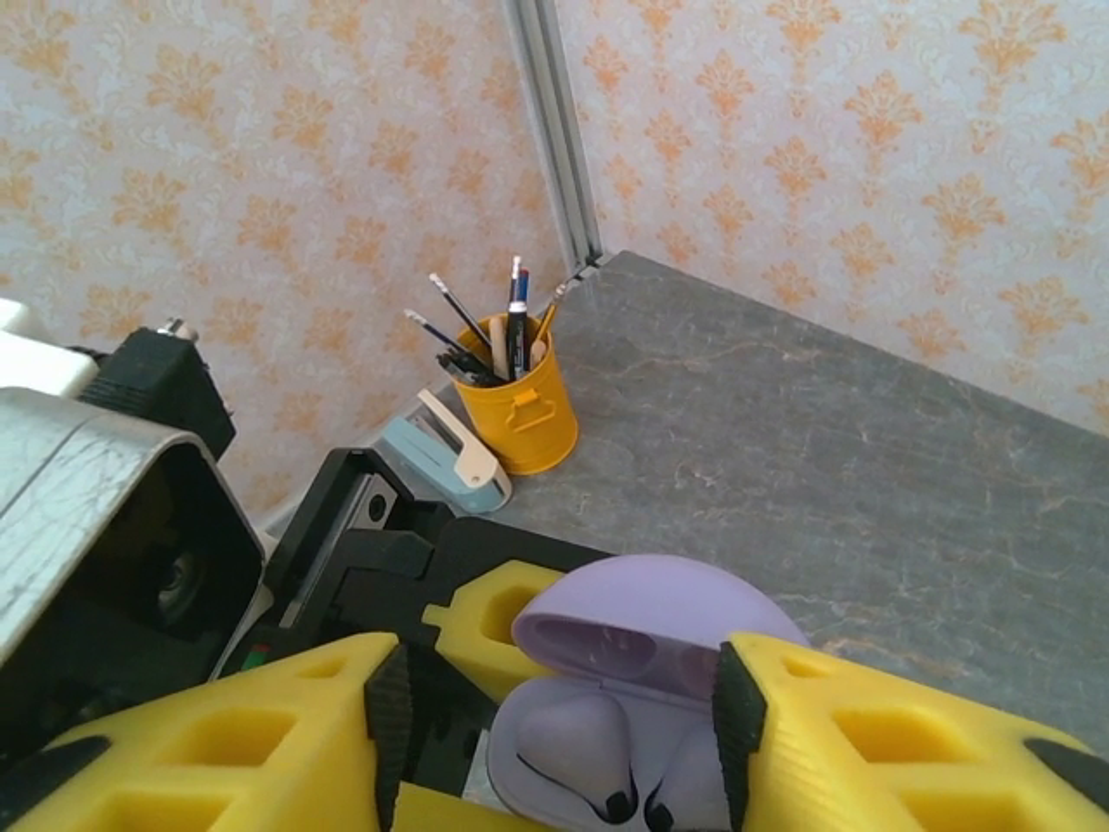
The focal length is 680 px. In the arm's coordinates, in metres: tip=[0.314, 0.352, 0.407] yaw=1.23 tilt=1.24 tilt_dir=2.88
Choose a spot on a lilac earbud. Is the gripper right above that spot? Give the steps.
Lilac earbud: pixel (576, 741)
Going straight down, the gripper lands at: (582, 702)
Offset right in the picture ≈ -0.001 m
Offset up in the picture ≈ -0.006 m
Picture right, in the arm's axes = (cos(yaw), sin(yaw)) = (cos(1.23), sin(1.23)) = (0.334, 0.942)
Picture up, in the arm's axes = (-sin(yaw), cos(yaw)) = (-0.942, 0.334)
Move = offset right × picture right + offset up × picture up = -0.001 × (0.334, 0.942) + (-0.006) × (-0.942, 0.334) = (0.005, -0.003) m
New position = tip + move = (0.314, 0.352) + (0.005, -0.003) = (0.319, 0.349) m
Distance to move = √(0.005² + (-0.003)²) = 0.006 m
Lined up (within 0.02 m)? 0.006 < 0.02, so yes
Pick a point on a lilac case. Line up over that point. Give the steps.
Lilac case: pixel (633, 628)
Going straight down, the gripper lands at: (582, 702)
Offset right in the picture ≈ 0.010 m
Offset up in the picture ≈ 0.004 m
Picture right, in the arm's axes = (cos(yaw), sin(yaw)) = (cos(1.23), sin(1.23)) = (0.334, 0.942)
Picture up, in the arm's axes = (-sin(yaw), cos(yaw)) = (-0.942, 0.334)
Move = offset right × picture right + offset up × picture up = 0.010 × (0.334, 0.942) + 0.004 × (-0.942, 0.334) = (0.000, 0.011) m
New position = tip + move = (0.314, 0.352) + (0.000, 0.011) = (0.314, 0.363) m
Distance to move = √(0.000² + 0.011²) = 0.011 m
Lined up before the move (within 0.02 m)? 0.011 < 0.02, so yes
